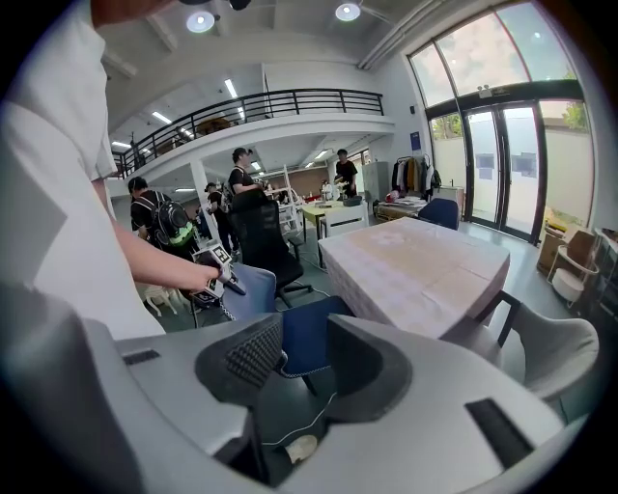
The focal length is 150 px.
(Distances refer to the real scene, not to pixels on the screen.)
spatial distance the point at (207, 270) to the point at (436, 170):
4.2 meters
closest between the point at (426, 218) and the point at (385, 213):
the point at (426, 218)
the point at (436, 170) observed depth:
2.5 meters
closer to camera (the point at (367, 123) vs the point at (207, 270)):
the point at (207, 270)
which farther the point at (378, 230) vs the point at (383, 205):
the point at (383, 205)
